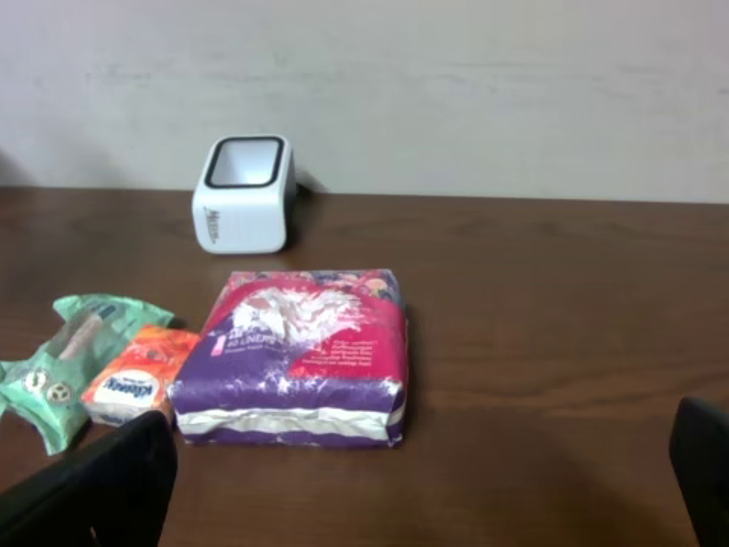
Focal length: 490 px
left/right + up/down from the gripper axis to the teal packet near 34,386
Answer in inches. Go 8.8 in left and 4.3 in down.
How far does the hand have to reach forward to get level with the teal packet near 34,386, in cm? It's 16.0 cm.
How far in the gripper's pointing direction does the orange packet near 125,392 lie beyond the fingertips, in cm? 15.8 cm in the pointing direction.
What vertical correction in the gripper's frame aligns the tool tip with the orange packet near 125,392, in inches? Move 4.4 in down.
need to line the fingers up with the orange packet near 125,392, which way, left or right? Pretty sure it's left.
